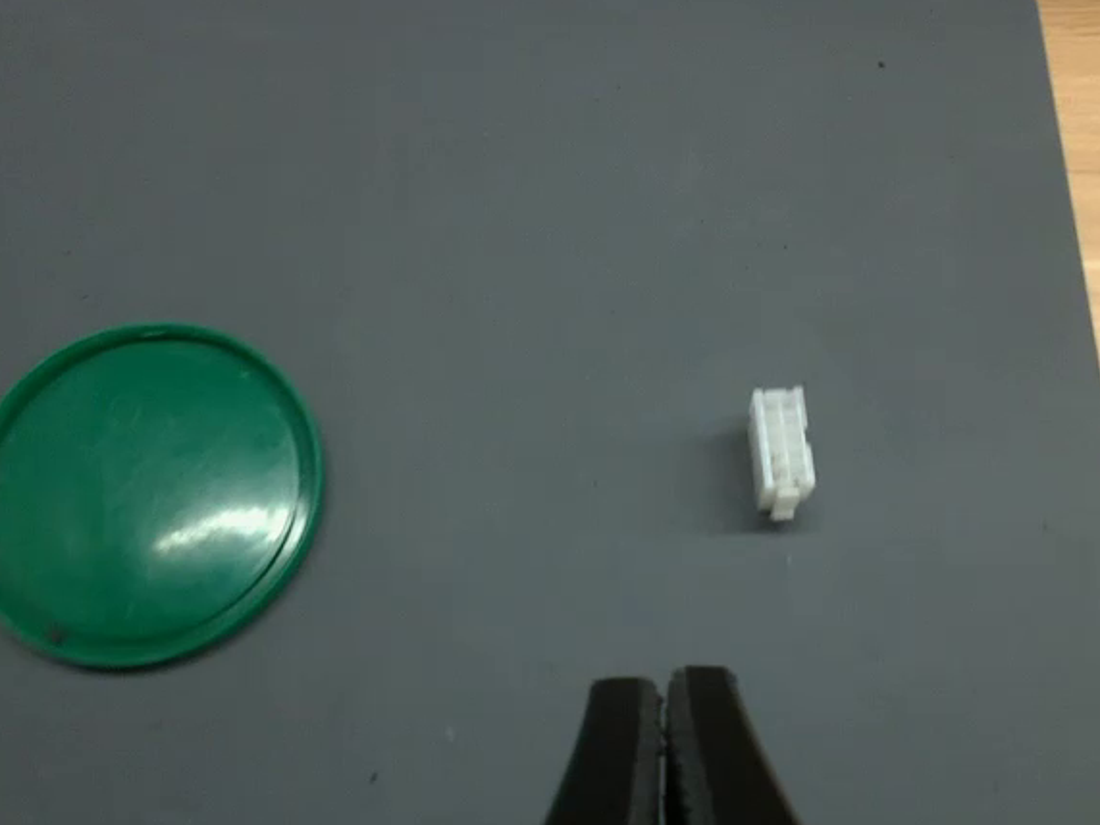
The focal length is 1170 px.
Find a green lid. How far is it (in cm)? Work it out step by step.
Position in the image: (155, 452)
Edges: (156, 326), (156, 662)
Size in the image = 662 − 326 = 336 px
Actual size ≈ 8.7 cm
Depth = focal length × actual size / size in the image = 1170 × 8.7 / 336 = 30.3 cm
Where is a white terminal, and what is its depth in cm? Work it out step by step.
Position in the image: (785, 475)
Edges: (775, 390), (788, 518)
Size in the image = √((788 − 775)² + (518 − 390)²) = 129 px
Actual size ≈ 3.2 cm
Depth = focal length × actual size / size in the image = 1170 × 3.2 / 129 = 29.0 cm
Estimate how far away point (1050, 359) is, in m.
0.31
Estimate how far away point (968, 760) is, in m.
0.28
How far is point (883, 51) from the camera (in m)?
0.34
